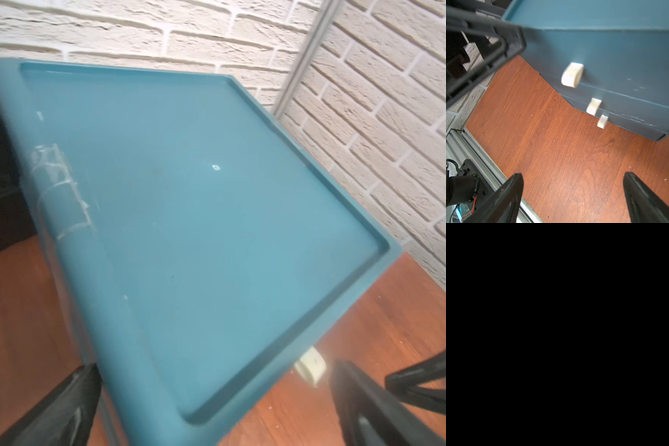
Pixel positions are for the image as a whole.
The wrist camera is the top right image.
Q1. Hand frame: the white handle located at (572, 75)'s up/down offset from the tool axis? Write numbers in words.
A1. Up seven centimetres.

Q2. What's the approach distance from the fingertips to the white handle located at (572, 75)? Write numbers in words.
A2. Three centimetres.

